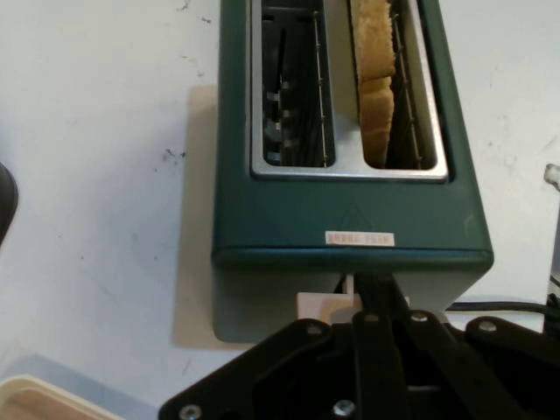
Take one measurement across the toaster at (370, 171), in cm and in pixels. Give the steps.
Real size ≈ 12.1 cm
Edge pixels: (217, 171), (473, 171)
Size in pixels = 473 − 217 = 256 px
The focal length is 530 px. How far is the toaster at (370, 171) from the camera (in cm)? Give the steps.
Distance = focal length × real size ÷ size in pixels = 530 × 12.1 ÷ 256 = 25.1 cm
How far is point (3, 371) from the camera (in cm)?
34.2
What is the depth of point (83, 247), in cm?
38.4
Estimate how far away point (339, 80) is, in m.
0.270
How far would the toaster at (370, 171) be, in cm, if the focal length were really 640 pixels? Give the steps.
Distance = focal length × real size ÷ size in pixels = 640 × 12.1 ÷ 256 = 30.2 cm
